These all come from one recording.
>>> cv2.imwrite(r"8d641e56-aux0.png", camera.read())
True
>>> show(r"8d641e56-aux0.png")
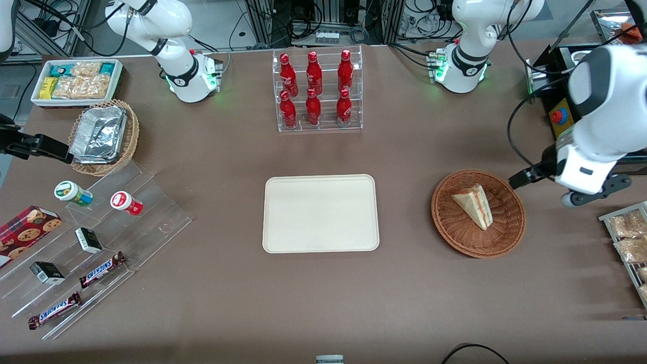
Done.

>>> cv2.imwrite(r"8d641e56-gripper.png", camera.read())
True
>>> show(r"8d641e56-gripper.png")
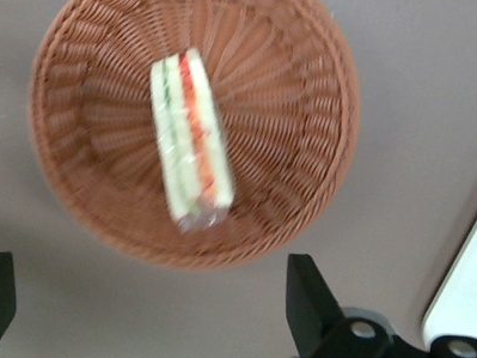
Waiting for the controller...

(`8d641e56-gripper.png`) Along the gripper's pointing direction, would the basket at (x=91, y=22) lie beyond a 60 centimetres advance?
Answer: No.
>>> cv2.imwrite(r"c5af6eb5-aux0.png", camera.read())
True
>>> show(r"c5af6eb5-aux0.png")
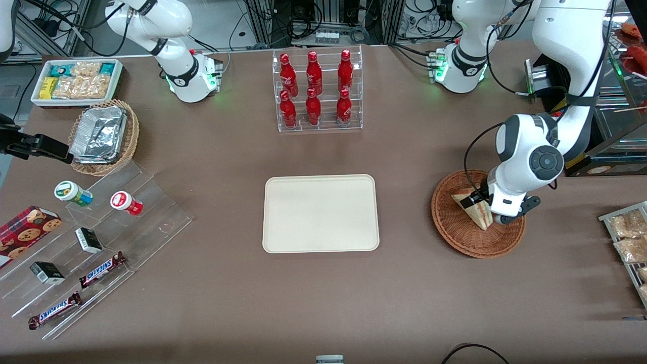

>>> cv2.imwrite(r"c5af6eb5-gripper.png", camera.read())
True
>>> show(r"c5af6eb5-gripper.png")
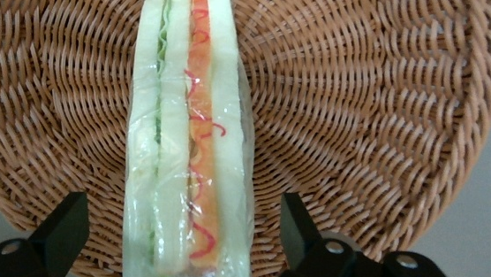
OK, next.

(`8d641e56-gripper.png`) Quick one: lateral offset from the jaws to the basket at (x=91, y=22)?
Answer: Left by 7.3 centimetres.
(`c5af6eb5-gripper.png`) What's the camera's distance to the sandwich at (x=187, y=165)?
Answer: 13.4 centimetres.
